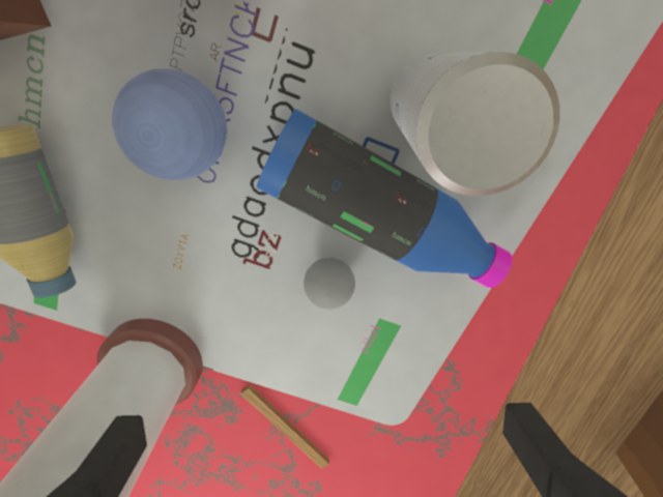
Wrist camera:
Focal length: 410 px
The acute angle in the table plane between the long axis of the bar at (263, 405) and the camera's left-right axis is 53°.
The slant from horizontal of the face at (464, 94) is 0°.
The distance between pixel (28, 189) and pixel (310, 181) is 0.20 meters.
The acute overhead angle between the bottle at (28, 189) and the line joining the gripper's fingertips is 87°.
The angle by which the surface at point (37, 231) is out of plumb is 40°.
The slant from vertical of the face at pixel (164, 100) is 53°.
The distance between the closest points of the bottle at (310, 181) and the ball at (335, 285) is 0.03 meters.
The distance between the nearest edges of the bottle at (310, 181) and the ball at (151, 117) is 0.03 meters.
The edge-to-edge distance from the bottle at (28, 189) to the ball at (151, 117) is 0.07 meters.
